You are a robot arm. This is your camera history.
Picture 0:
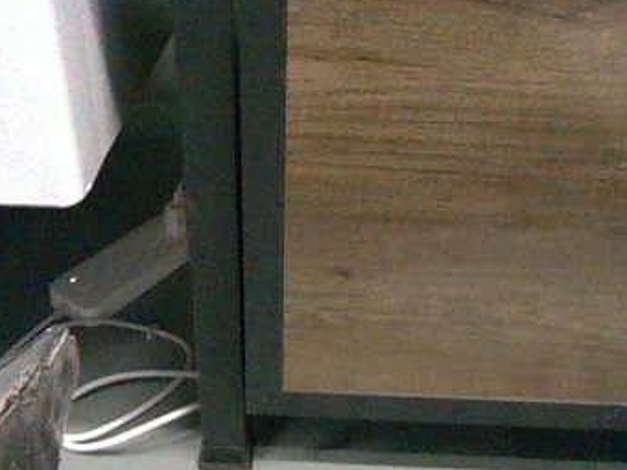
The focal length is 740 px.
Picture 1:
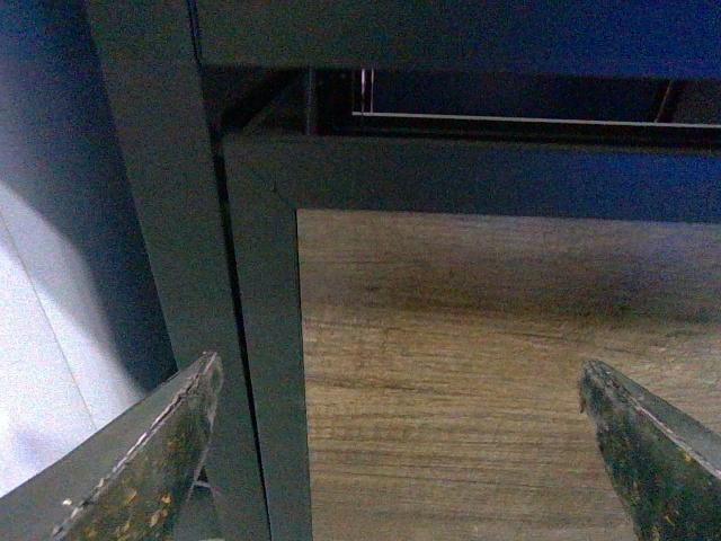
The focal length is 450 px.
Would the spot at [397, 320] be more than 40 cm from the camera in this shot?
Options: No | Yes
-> No
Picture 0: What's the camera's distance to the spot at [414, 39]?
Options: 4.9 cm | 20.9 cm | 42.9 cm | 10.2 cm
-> 42.9 cm
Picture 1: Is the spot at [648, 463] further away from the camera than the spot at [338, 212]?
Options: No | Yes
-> No
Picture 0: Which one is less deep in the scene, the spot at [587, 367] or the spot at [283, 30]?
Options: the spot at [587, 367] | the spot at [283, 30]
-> the spot at [283, 30]
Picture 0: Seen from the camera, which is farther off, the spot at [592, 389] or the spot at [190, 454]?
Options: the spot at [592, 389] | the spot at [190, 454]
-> the spot at [190, 454]
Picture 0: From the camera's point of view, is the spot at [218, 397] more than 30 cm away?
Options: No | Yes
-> Yes
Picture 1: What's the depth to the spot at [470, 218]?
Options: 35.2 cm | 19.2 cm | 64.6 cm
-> 19.2 cm
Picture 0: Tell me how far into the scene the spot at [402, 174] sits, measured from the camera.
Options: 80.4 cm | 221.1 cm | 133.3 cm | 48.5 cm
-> 48.5 cm
